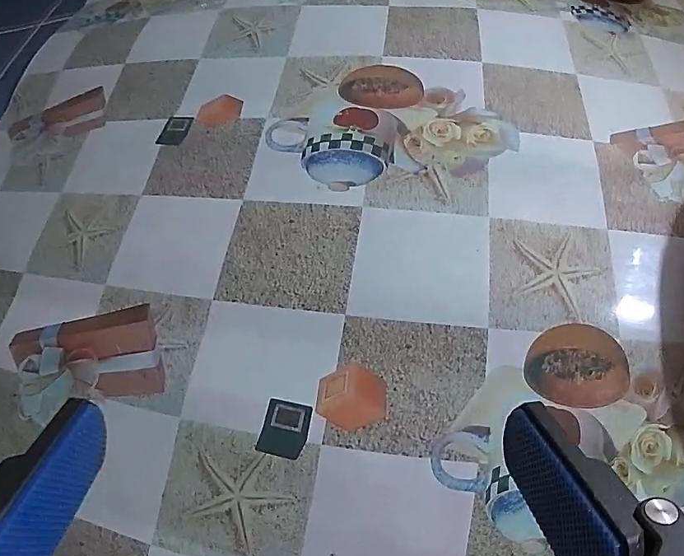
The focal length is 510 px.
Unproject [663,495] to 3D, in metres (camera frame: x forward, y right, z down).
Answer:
(0.180, 0.147, 0.098)

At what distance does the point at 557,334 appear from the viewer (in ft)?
0.73

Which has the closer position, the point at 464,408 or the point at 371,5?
the point at 464,408

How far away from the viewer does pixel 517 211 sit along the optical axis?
25.5cm

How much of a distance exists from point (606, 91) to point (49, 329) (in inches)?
14.77

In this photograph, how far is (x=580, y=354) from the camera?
0.710ft

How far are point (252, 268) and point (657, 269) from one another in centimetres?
21.4

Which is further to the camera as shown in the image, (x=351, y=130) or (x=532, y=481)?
(x=351, y=130)

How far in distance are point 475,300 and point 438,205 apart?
0.06 m

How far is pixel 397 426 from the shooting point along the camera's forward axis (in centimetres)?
21.0

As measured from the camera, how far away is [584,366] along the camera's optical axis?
214 millimetres

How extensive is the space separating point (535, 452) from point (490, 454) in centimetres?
11.2

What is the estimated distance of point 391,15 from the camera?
1.110 feet

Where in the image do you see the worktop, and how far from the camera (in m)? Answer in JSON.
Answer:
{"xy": [374, 254], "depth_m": 0.251}

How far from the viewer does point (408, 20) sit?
334mm

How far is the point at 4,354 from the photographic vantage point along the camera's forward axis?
24.2 cm

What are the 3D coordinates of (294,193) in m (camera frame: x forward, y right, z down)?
(0.274, -0.026, -0.046)

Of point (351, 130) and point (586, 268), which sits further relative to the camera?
point (351, 130)
